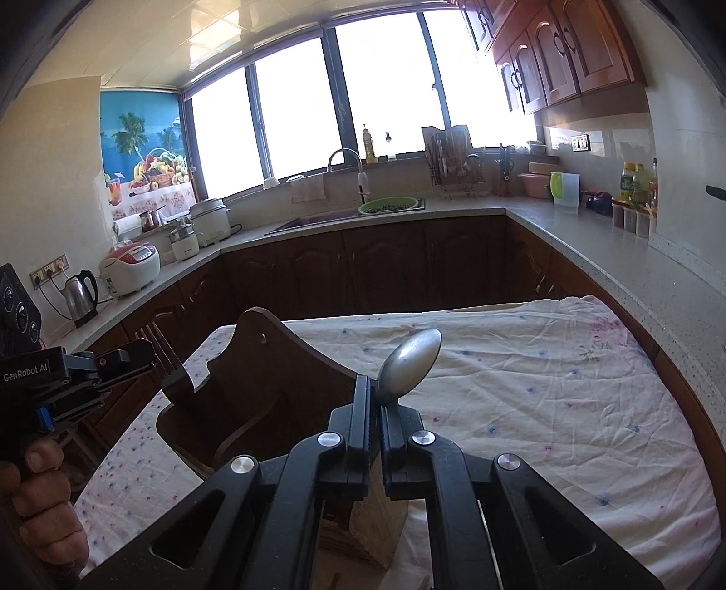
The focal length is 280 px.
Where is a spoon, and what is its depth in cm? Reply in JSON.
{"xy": [409, 363], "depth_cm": 10.2}
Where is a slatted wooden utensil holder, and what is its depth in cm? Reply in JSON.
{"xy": [271, 392], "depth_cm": 15.3}
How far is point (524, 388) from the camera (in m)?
0.275
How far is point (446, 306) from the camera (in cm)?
126.4
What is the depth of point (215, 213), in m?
1.540
